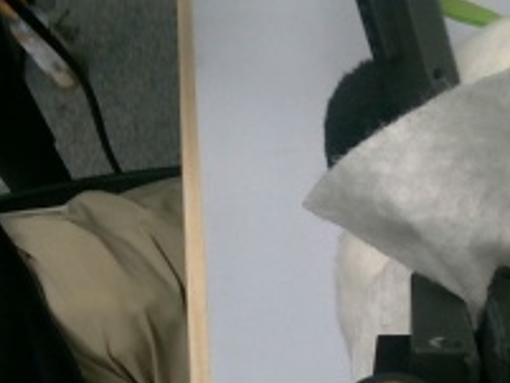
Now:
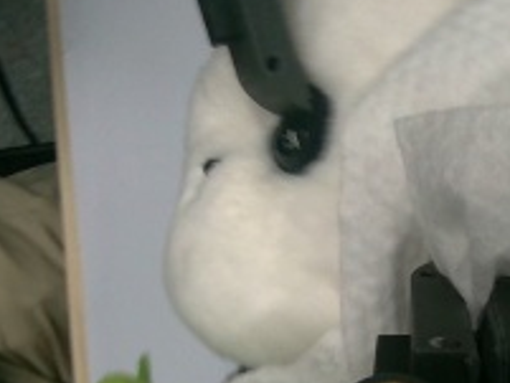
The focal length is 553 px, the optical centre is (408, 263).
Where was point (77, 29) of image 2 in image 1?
[208, 46]
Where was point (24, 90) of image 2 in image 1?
[114, 133]
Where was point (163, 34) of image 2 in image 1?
[287, 50]
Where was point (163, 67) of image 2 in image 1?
[287, 80]
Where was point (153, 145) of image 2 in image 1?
[276, 152]
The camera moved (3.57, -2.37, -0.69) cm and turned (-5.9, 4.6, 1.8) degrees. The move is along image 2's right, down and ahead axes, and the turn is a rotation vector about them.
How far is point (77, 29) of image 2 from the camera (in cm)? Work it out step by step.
In image 1: (208, 46)
Lens distortion: small
With the camera's turn undone = (208, 46) rotated by (5.9, -4.6, -1.8) degrees = (137, -24)
Parallax in x = 137 - 77 = 60 px
Pixels from centre = 137 - 408 = -271 px
Depth = (focal length * move right - pixels from centre * move ahead) / parallax = (553 * 3.57 - (-271) * (-0.69)) / 60 = (1974.21 - 186.99) / 60 = 1787.22 / 60 = 29.8 cm
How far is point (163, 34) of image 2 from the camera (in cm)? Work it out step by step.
In image 1: (287, 50)
Lens distortion: small
With the camera's turn undone = (287, 50) rotated by (5.9, -4.6, -1.8) degrees = (224, -19)
Parallax in x = 224 - 163 = 61 px
Pixels from centre = 224 - 408 = -184 px
Depth = (focal length * move right - pixels from centre * move ahead) / parallax = (553 * 3.57 - (-184) * (-0.69)) / 61 = (1974.21 - 126.96) / 61 = 1847.25 / 61 = 30.3 cm
